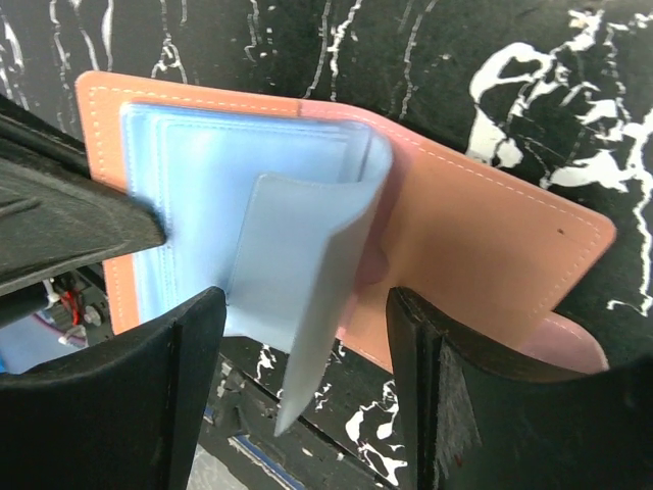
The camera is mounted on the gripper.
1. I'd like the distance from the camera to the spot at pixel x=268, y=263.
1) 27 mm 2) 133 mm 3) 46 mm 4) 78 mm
2
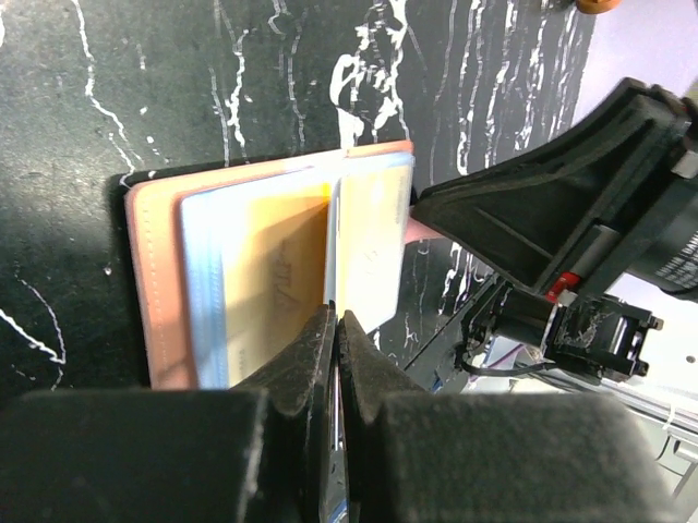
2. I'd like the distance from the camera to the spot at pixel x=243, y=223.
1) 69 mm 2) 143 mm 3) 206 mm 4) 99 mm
2
